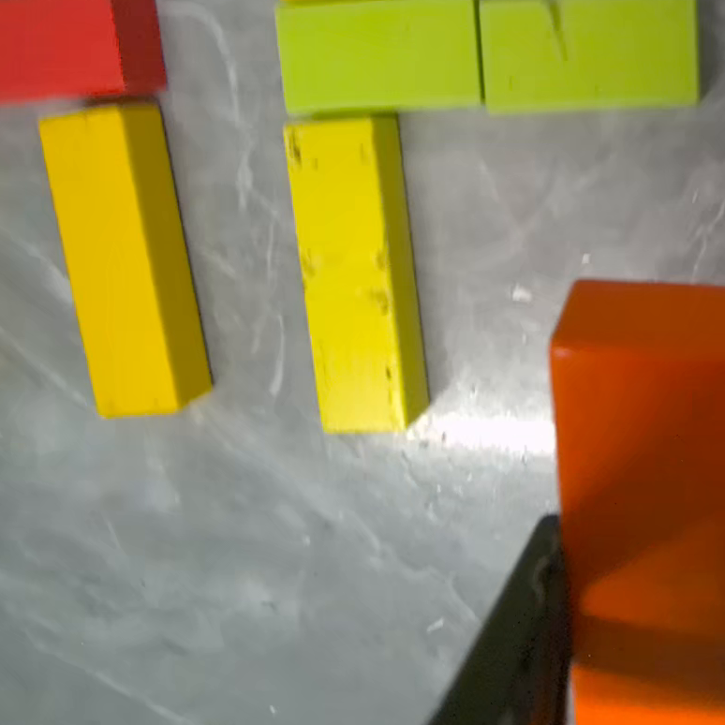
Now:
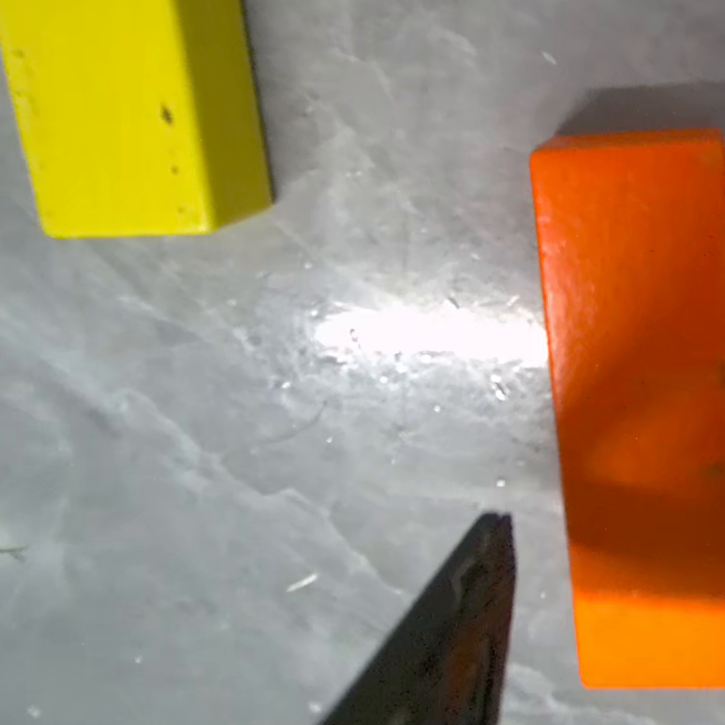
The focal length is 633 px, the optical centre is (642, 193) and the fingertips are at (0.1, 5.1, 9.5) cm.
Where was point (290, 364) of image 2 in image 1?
[435, 494]
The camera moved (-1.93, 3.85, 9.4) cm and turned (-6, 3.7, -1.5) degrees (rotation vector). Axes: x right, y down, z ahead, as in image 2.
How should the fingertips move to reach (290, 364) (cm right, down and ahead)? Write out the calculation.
Match in image 1: (435, 494)
Lens distortion: small
Without the rotation = (435, 494) rotated by (6, -3.7, 1.5) degrees = (392, 416)
Disparity in x = 392 − 290 = 102 px
Pixels from centre = 392 − 642 = -250 px
Depth = (focal length × move right − pixels from centre × move ahead) ÷ disparity = (633 × (-1.93) − (-250) × 9.4) ÷ 102 = (-1221.69 − (-2350)) ÷ 102 = 1128.31 ÷ 102 = 11.1 cm
Right of the camera ≈ -6.2 cm
Down from the camera ≈ 2.8 cm
Offset = (right, down, depth) − fingertips = (-6.2, 2.8, 11.1) − (0.1, 5.1, 9.5) = (-6.3, -2.3, 1.6) cm
Would the fingertips close on that exact spot? no
